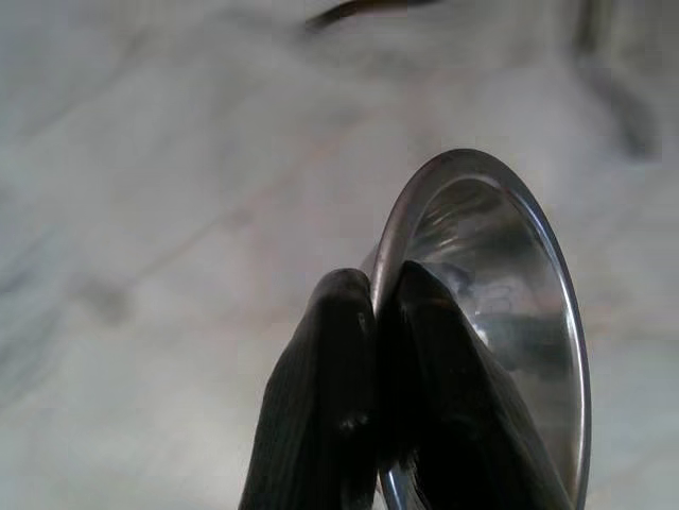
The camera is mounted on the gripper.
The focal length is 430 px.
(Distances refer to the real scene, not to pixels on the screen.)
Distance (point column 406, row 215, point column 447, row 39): 95.1 cm
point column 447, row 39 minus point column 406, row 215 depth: 81.3 cm
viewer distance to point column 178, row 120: 86.1 cm
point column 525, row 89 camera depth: 91.2 cm
